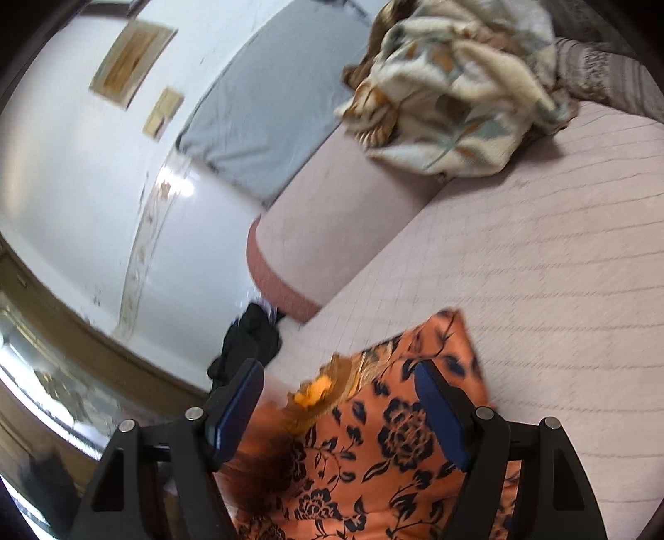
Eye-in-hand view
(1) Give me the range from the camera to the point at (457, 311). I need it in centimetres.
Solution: ~22.3 centimetres.
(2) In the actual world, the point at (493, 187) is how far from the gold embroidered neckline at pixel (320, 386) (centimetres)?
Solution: ~38.3 centimetres.
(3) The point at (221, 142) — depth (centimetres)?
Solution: ~49.4 centimetres.
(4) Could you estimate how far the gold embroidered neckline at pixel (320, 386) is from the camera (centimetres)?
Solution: ~35.3 centimetres.
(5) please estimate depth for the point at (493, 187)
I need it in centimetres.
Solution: ~29.2 centimetres.
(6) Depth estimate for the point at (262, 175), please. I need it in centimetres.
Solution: ~53.2 centimetres.
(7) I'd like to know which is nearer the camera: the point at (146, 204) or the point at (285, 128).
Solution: The point at (285, 128).
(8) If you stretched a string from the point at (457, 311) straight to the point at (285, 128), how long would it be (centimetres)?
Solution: ~51.1 centimetres.
